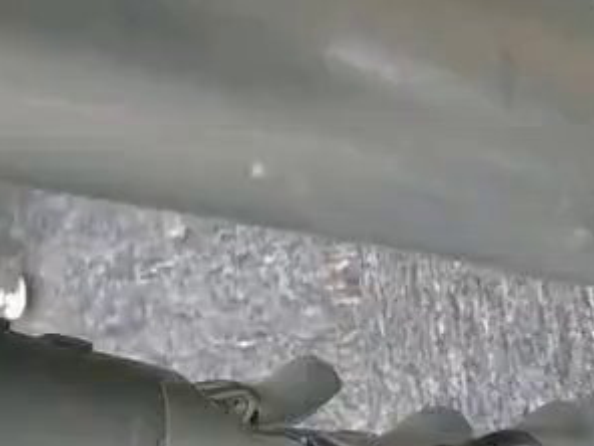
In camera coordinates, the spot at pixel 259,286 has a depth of 75.7 centimeters.
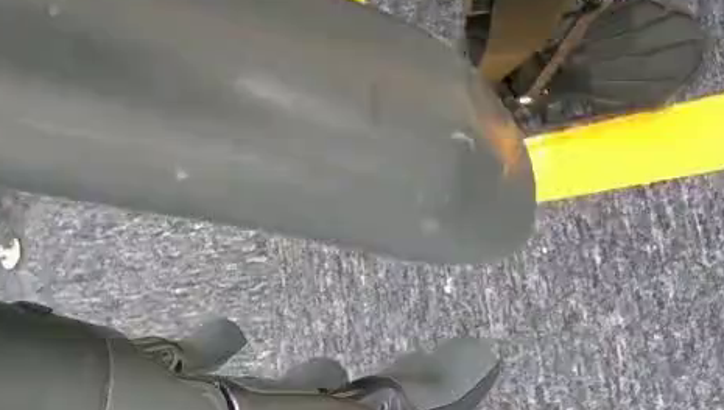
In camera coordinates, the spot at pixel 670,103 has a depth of 52.2 centimeters.
